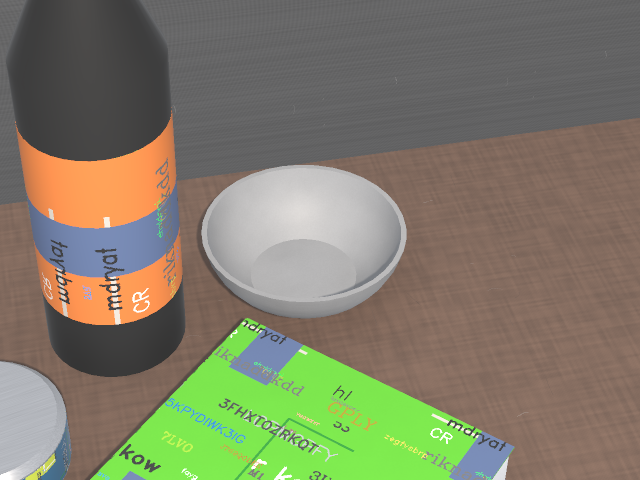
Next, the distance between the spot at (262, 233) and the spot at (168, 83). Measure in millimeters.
181
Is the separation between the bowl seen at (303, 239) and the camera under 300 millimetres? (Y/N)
N
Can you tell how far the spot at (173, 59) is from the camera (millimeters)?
1111
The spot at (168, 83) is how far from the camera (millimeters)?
697
